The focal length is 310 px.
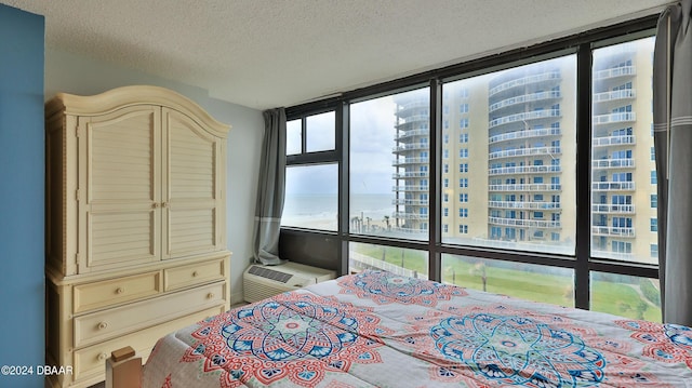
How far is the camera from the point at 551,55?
2166 mm

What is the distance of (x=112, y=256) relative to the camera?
2053 millimetres

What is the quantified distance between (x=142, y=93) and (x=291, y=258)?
2.33 meters

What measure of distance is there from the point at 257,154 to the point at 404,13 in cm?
251

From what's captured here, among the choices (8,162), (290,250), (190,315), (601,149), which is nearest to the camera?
(8,162)

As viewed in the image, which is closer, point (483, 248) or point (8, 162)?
point (8, 162)

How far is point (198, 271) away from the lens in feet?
8.23

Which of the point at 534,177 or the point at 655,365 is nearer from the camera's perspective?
the point at 655,365

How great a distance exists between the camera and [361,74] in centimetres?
268

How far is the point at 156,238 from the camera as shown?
2248mm

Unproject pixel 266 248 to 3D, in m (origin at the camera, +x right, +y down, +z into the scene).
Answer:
(-0.95, 0.65, 3.68)

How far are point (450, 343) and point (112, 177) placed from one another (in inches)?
88.3

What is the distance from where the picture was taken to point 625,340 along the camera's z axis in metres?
1.22

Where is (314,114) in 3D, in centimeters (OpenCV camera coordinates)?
(-37, -92, 354)

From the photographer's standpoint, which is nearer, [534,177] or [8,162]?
[8,162]

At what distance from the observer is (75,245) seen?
190 cm

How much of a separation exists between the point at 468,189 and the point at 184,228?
232 cm

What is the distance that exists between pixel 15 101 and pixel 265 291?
2.44m

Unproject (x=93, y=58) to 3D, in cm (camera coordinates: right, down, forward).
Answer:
(-196, -105, 239)

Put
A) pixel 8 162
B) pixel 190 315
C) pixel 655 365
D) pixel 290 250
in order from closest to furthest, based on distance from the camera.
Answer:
pixel 655 365 → pixel 8 162 → pixel 190 315 → pixel 290 250

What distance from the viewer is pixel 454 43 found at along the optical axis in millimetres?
2133

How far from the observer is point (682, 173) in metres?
1.61

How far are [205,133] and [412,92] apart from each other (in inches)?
73.5
